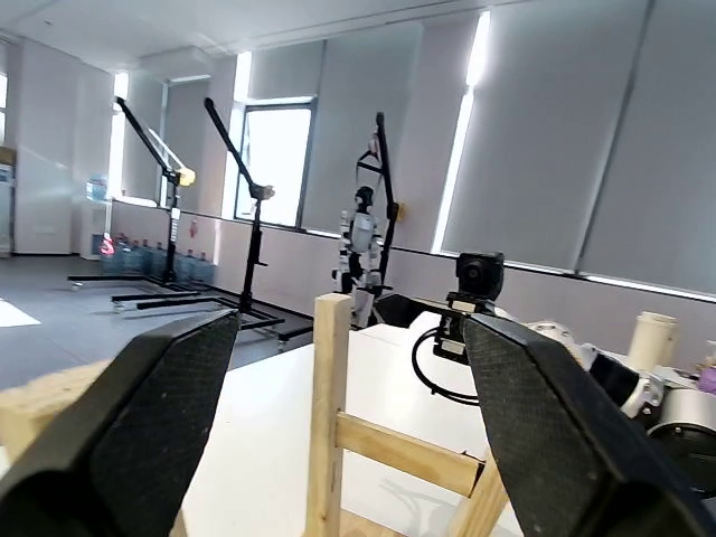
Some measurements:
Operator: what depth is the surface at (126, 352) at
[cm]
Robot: ~6.5 cm
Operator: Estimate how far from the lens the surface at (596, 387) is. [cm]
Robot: ~6.1 cm
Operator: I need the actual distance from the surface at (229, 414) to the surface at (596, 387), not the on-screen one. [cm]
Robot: ~52.0 cm
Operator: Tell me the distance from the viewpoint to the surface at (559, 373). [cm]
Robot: ~6.2 cm
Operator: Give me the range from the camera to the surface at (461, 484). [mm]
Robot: ~209 mm
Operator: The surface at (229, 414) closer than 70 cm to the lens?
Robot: yep
